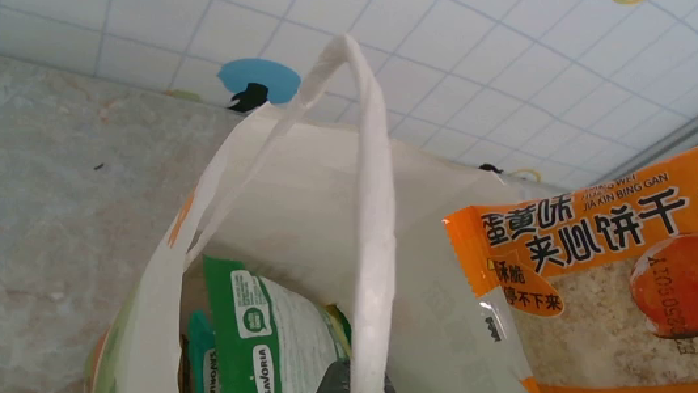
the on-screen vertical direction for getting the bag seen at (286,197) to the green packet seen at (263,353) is down
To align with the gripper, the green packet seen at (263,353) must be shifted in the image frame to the right.
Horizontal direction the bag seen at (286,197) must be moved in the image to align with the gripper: right.
